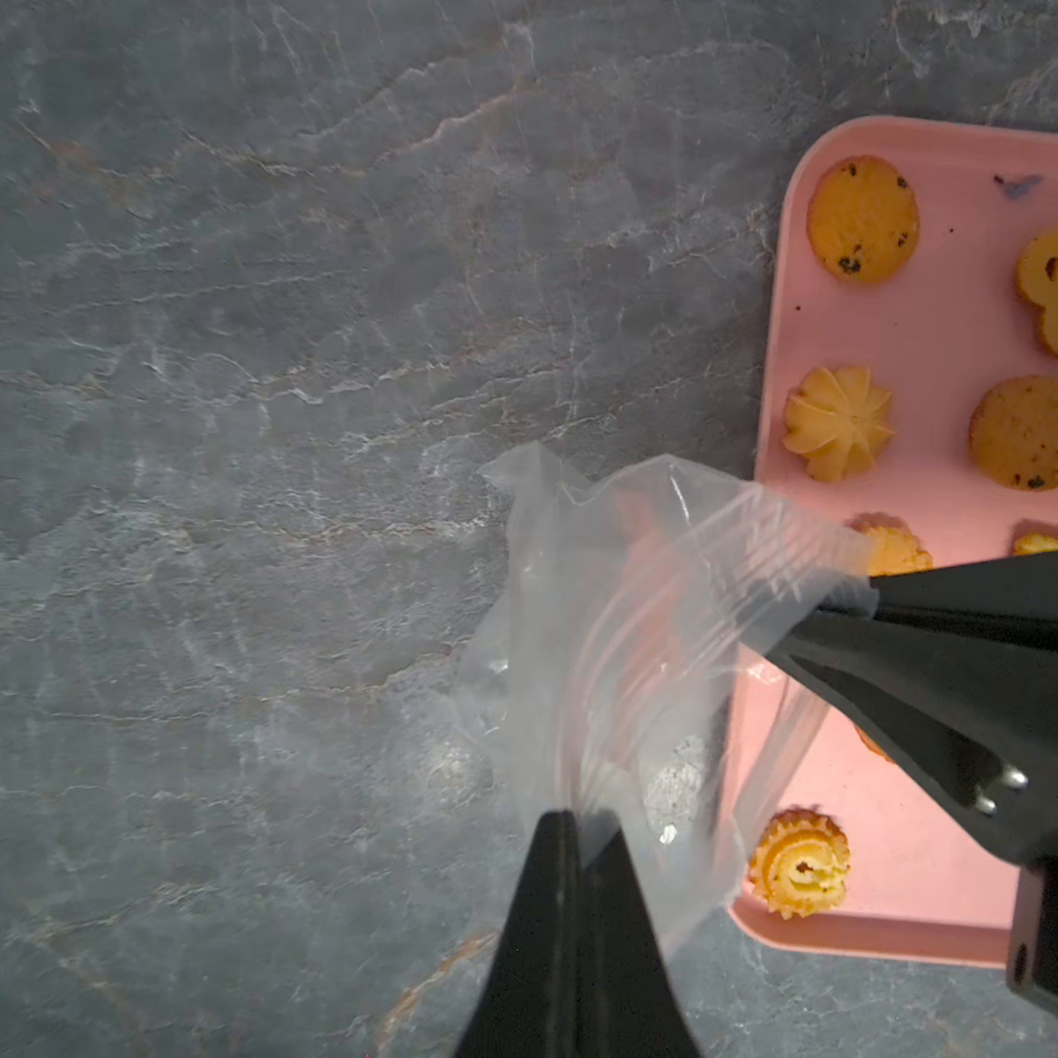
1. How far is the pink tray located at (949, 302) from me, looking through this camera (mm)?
~235 mm.
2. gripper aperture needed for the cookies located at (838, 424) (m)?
~0.040 m.
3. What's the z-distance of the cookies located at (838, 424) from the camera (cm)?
~22.9 cm.
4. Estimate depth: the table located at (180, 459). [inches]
~9.5 in.
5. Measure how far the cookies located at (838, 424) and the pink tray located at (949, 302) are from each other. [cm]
~6.6 cm.
